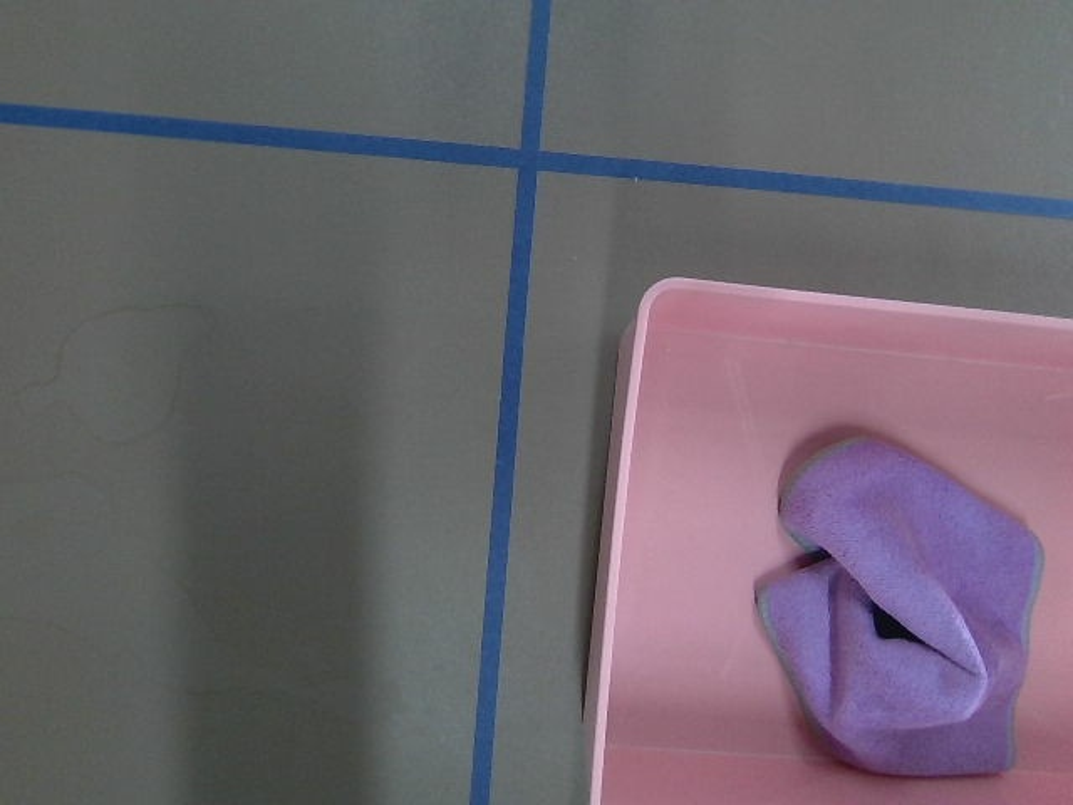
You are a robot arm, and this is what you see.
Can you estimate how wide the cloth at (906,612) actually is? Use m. 0.147 metres
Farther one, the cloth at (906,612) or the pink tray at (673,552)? The pink tray
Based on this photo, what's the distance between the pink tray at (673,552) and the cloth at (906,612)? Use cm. 11.5 centimetres
